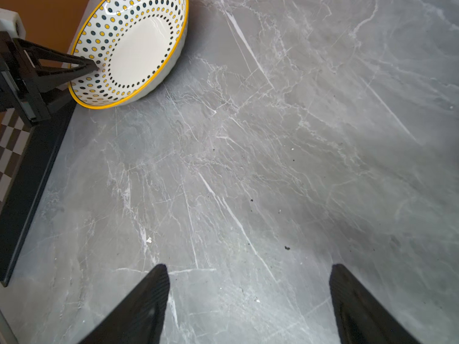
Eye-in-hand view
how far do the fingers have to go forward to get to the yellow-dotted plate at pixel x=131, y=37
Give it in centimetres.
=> ~30 centimetres
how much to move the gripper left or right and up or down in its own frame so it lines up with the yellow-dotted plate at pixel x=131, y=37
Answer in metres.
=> left: 0.19 metres, then up: 0.10 metres
